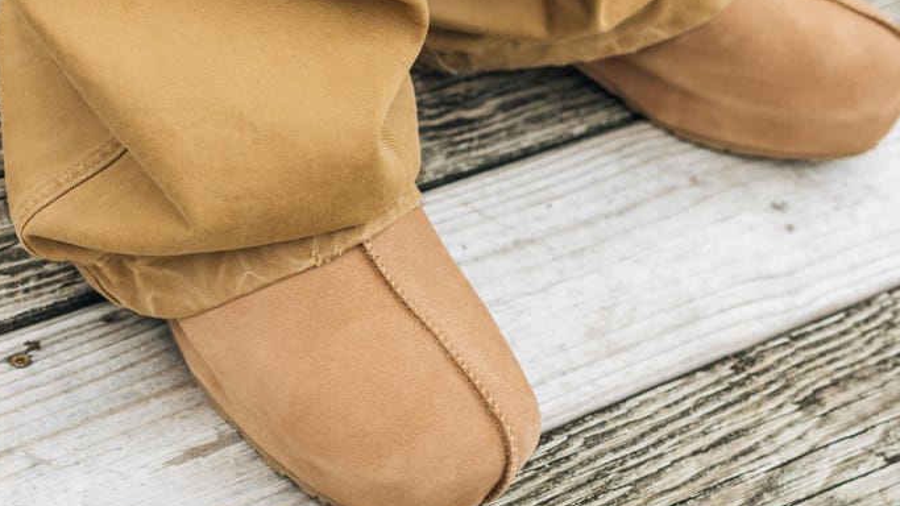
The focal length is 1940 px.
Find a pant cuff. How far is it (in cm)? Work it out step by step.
Position in the image: (224, 269)
Edge pixels: (100, 293), (418, 203)
Size in pixels = sqrt((418 - 100)^2 + (293 - 203)^2) = 330 px
Physical size: about 15.0 cm
Distance = focal length * physical size / size in pixels = 1940 * 15.0 / 330 = 88.2 cm
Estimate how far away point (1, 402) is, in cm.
92.0
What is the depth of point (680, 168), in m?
1.080
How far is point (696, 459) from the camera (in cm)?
94.2
